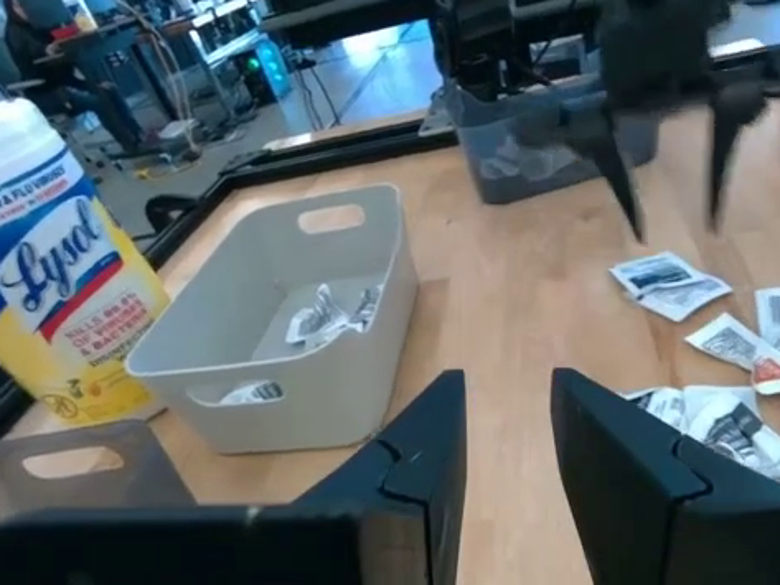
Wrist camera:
As the crow flies, the packet seen at (671, 289) to the grey bin seen at (213, 348) is 31.7 cm.
The grey bin seen at (213, 348) measures 18.2 cm across.
From the look of it, the packet seen at (671, 289) is 35.8 cm from the camera.
From where the picture was taken, the grey bin seen at (213, 348) is about 37.0 cm away.
